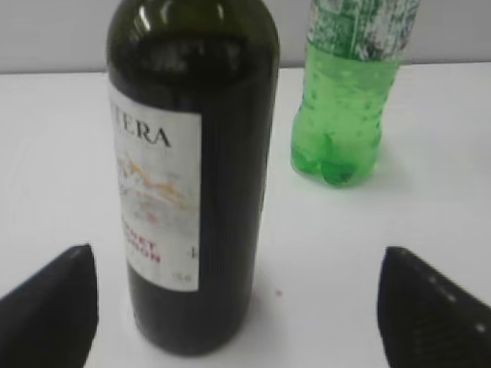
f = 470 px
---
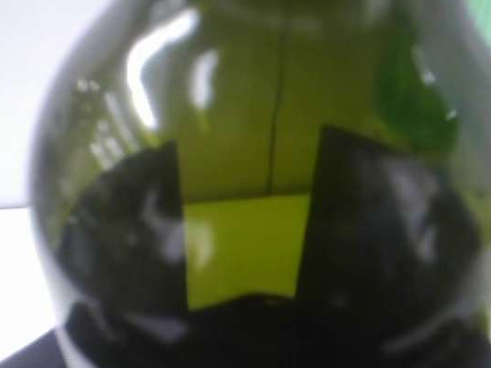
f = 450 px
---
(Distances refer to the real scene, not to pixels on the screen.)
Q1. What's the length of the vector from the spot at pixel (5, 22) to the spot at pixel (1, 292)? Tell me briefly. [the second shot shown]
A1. Roughly 6.7 in in a straight line.

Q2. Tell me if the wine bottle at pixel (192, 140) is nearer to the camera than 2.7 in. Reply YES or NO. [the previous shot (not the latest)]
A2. NO

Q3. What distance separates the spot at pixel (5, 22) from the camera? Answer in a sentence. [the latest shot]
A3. It's roughly 11.6 in from the lens.

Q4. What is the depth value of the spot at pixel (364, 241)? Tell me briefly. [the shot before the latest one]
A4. Depth: 10.9 in.

